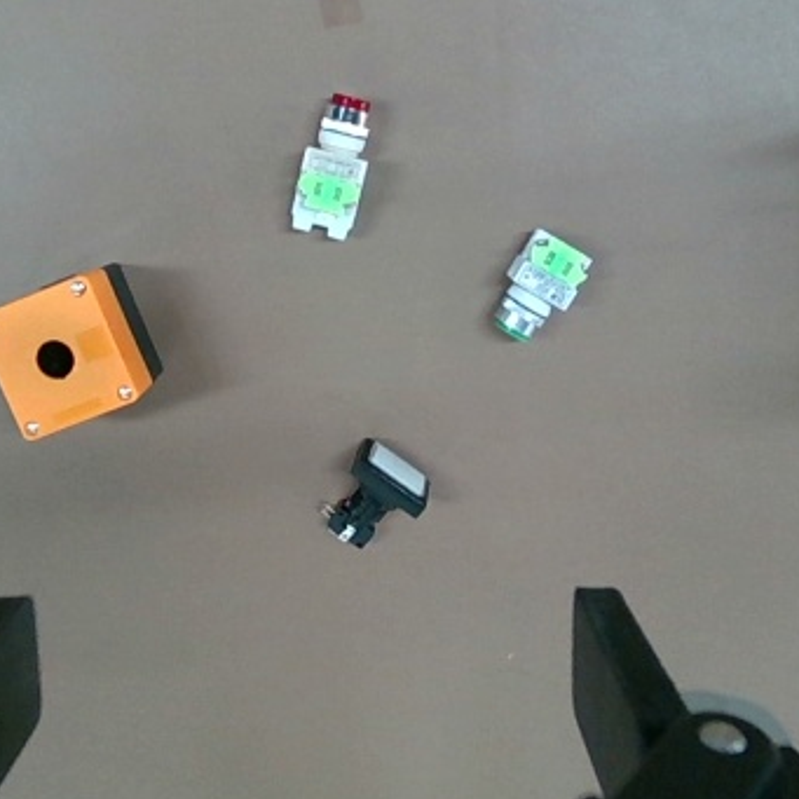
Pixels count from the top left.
Input: Tell me which way, left or right, the TCP should go for the orange box at (71, 354).
A. right B. left
Output: B.
Input: Quick check: fingertips to the orange box at (71, 354), along the approach axis, how far?
A. 19.8 cm B. 35.1 cm
Output: B.
